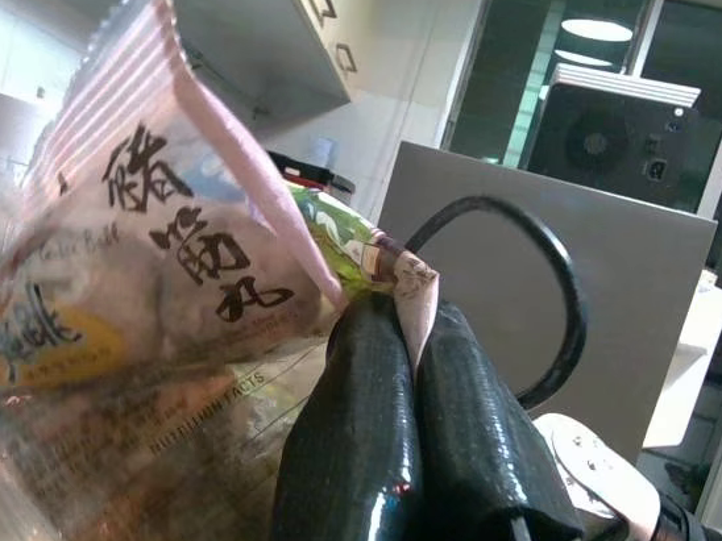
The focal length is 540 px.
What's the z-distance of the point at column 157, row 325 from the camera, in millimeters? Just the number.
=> 101
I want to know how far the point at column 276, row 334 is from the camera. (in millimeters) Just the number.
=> 104
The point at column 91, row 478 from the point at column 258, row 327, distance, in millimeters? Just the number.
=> 45
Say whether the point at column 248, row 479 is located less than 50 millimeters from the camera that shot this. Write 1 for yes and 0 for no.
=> 0
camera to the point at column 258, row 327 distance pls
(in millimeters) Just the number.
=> 102
